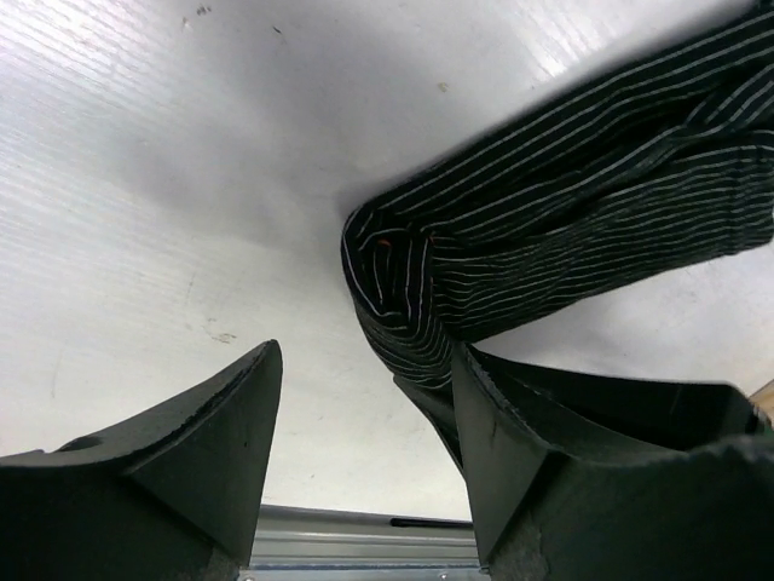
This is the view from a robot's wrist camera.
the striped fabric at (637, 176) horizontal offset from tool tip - Right by 4.0 inches
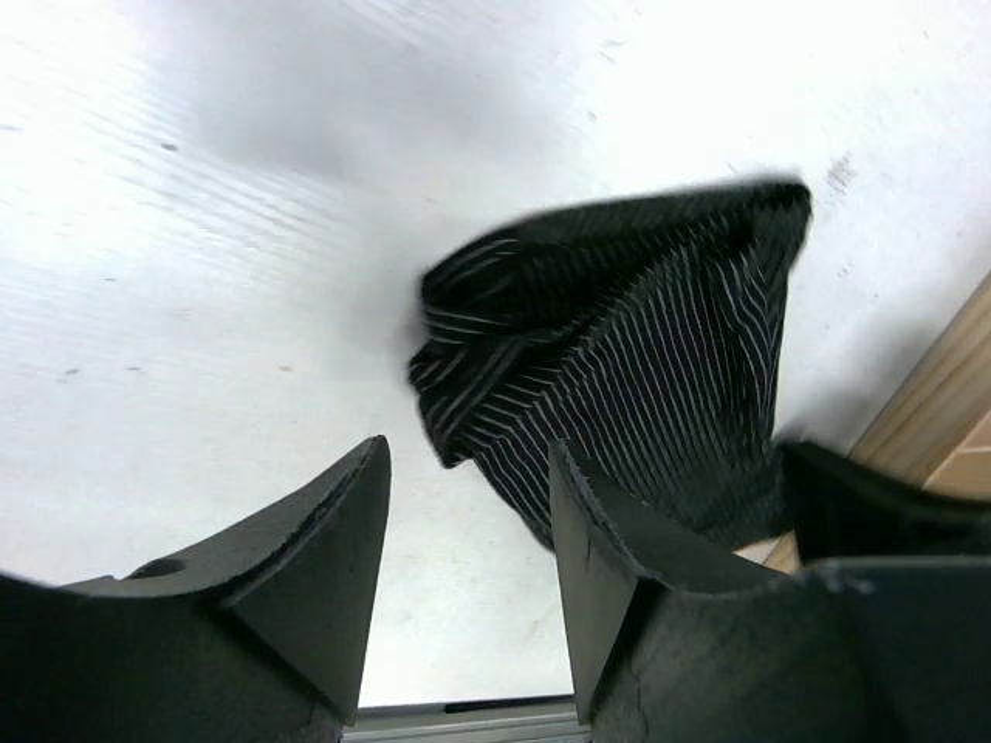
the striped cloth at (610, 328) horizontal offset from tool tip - Right by 2.2 inches
